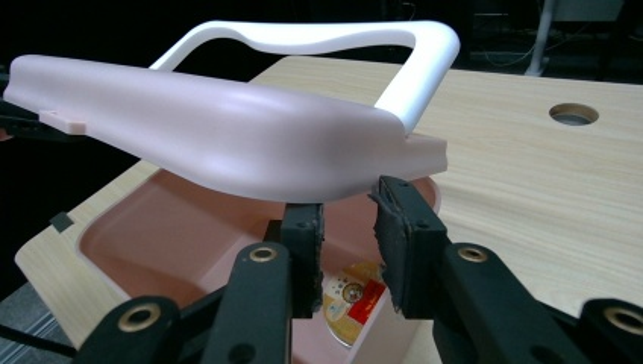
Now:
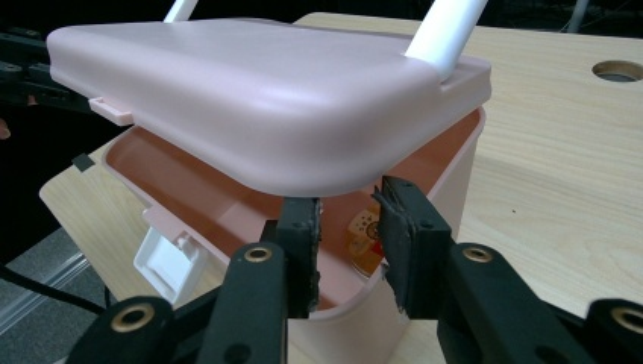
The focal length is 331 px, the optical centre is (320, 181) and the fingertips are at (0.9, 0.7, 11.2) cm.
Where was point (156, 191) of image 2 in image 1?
[131, 269]
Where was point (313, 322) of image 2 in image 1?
out of view
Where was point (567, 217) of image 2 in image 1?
[534, 267]
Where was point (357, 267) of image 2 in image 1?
[334, 334]
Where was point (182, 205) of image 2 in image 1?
[159, 274]
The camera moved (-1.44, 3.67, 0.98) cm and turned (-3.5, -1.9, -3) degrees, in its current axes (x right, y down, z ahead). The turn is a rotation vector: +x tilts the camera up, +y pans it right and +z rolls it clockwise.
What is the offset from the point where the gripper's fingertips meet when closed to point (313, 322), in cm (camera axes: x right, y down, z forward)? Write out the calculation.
Match in image 1: out of view, so can't triangulate
Estimated depth ≈ 10.5 cm
Right of the camera = (x − centre x) × depth / focal length = (313 − 320) × 10.5 / 331 = -0.2 cm
Down from the camera = (y − centre y) × depth / focal length = (322 − 181) × 10.5 / 331 = 4.5 cm
Offset = (right, down, depth) − fingertips = (-0.2, 4.5, 10.5) − (0.9, 0.7, 11.2) = (-1.1, 3.8, -0.7) cm
Between the fingers? no
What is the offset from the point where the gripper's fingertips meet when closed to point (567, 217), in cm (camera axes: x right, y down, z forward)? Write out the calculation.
Match in image 1: (534, 267)
Lens distortion: small
With the camera's turn undone = (534, 267) rotated by (3.5, 1.9, 3) degrees = (542, 259)
Parallax in y = 259 − 217 = 42 px
Pixels from centre = 259 − 181 = 78 px
Depth = (focal length × move down − pixels from centre × move ahead) / parallax = (331 × 3.67 − 78 × 0.98) / 42 = (1214.77 − 76.44) / 42 = 1138.33 / 42 = 27.1 cm
Right of the camera ≈ 20.5 cm
Down from the camera ≈ 3.0 cm
Offset = (right, down, depth) − fingertips = (20.5, 3.0, 27.1) − (0.9, 0.7, 11.2) = (19.6, 2.3, 15.9) cm
Between the fingers? no
